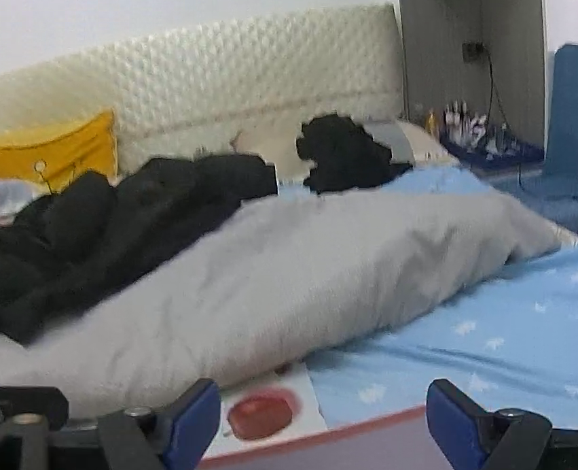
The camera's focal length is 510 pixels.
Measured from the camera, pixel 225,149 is 6.3 ft away.
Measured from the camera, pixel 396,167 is 4.9 ft away.
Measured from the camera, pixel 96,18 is 5.8 ft away.
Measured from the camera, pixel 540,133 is 5.8 ft away.
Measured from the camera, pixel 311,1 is 6.2 ft away.
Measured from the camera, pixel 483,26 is 6.3 ft away.
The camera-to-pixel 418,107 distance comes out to 6.7 ft.
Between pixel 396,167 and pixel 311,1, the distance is 2.9 ft.
